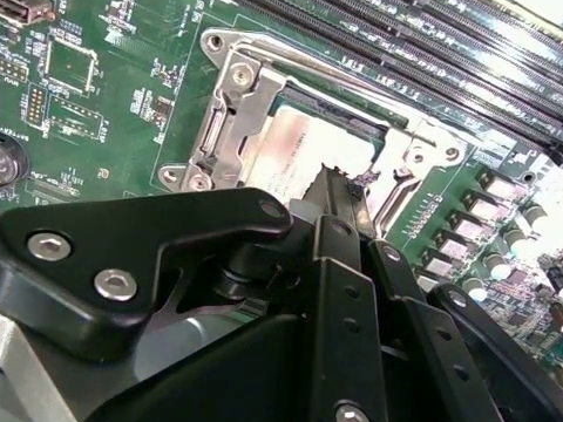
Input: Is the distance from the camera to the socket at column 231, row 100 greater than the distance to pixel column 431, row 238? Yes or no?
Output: No
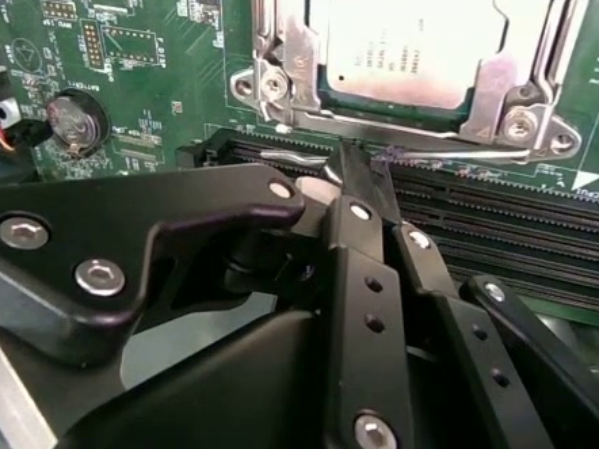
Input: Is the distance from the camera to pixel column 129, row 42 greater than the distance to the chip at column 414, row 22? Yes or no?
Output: Yes
